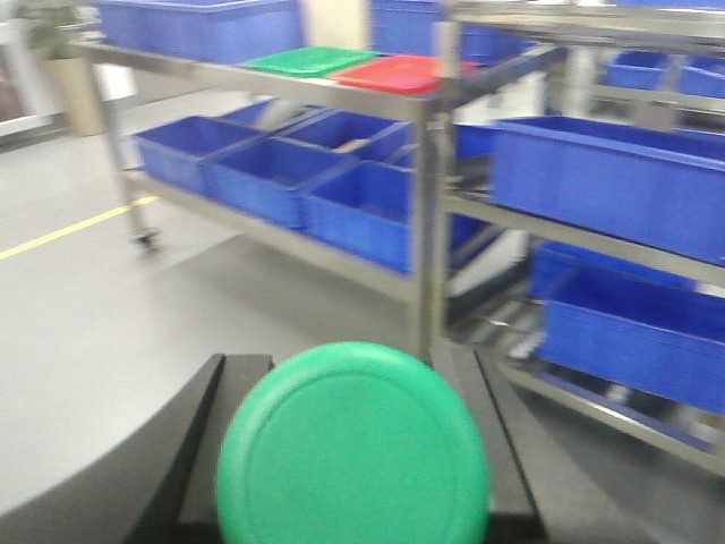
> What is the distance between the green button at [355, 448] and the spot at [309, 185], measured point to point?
About 1.61 meters.
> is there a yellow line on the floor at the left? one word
Yes
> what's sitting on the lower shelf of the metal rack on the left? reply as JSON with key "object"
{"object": "blue plastic bins"}
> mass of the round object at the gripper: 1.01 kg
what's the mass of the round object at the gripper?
1.01 kg
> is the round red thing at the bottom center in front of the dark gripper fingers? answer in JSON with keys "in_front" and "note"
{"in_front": true, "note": "the round thing is green, not red"}
